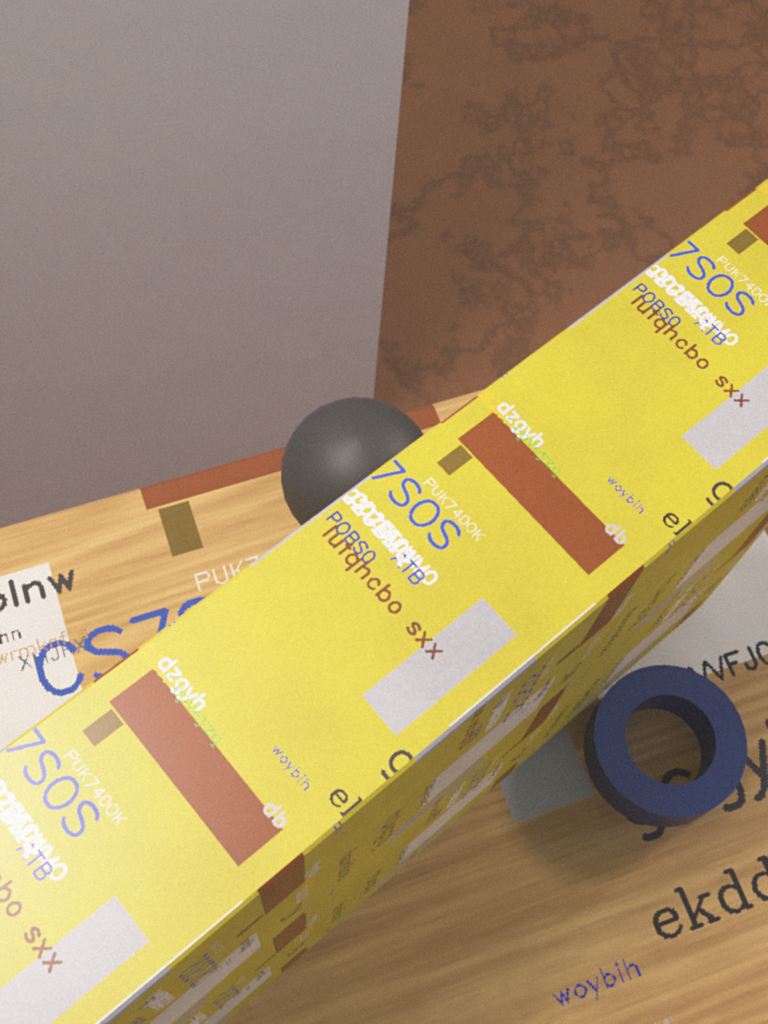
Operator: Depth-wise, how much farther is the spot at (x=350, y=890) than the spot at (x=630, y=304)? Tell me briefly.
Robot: 0.069 m farther.
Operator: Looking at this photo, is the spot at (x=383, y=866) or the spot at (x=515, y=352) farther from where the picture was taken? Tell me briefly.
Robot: The spot at (x=515, y=352) is deeper.
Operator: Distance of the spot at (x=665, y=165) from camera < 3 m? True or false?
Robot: true
